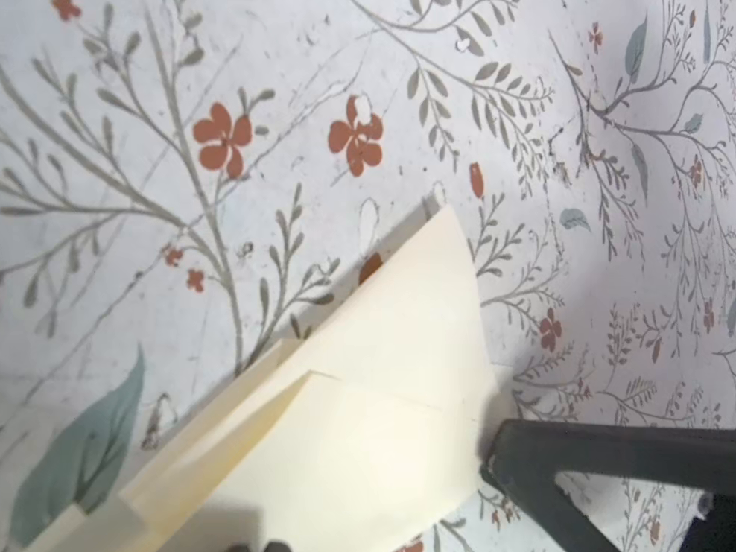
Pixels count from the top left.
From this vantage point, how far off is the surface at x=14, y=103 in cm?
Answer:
The depth is 6.4 cm.
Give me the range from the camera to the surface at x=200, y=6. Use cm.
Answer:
It's roughly 8.7 cm from the lens.
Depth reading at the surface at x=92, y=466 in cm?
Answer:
I'd say 7.3 cm.
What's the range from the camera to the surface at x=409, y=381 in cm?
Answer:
Estimated at 13.0 cm.
